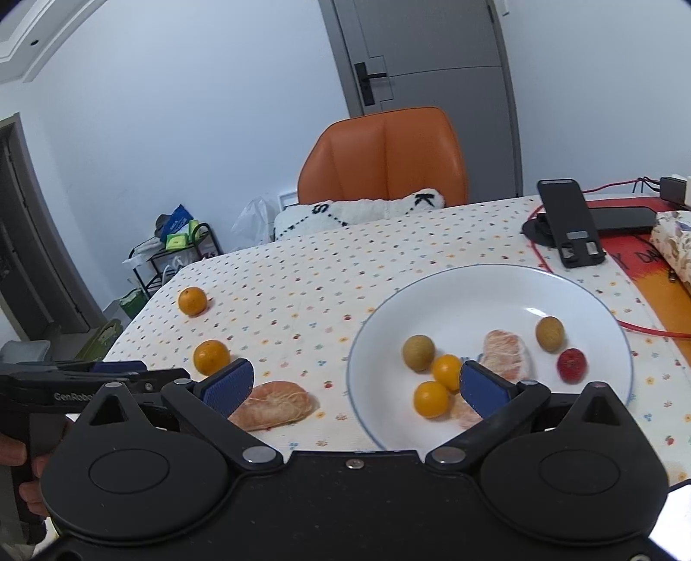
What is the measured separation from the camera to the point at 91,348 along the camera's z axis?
188.6cm

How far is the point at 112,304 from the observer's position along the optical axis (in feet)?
7.389

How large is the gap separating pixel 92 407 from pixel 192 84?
77.24 inches

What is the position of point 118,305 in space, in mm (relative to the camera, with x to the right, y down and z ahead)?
(-2075, 179, 2274)

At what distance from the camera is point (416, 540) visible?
36 mm

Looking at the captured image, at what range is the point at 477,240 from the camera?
39.4 centimetres

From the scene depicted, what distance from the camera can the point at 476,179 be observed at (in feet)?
5.356

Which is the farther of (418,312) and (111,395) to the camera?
(418,312)

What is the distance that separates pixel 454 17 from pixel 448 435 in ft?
5.873

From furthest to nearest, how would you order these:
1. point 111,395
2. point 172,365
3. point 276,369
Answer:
point 172,365 > point 276,369 > point 111,395

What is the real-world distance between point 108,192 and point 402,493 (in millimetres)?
2551

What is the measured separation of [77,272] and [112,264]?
0.355 m

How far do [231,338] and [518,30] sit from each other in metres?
1.655

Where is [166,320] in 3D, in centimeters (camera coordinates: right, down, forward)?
(-28.6, 5.4, 42.7)

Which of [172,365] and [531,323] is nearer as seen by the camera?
[531,323]

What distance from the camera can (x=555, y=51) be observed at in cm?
80.6

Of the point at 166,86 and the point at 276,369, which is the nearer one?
the point at 276,369

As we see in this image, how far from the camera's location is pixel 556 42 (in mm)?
766

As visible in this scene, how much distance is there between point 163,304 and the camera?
1.568ft

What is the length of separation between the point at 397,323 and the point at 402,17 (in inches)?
64.88

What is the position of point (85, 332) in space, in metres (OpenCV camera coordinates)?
(-2.482, 0.434, 2.172)

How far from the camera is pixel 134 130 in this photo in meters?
1.514

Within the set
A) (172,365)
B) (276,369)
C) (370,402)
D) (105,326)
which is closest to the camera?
(370,402)
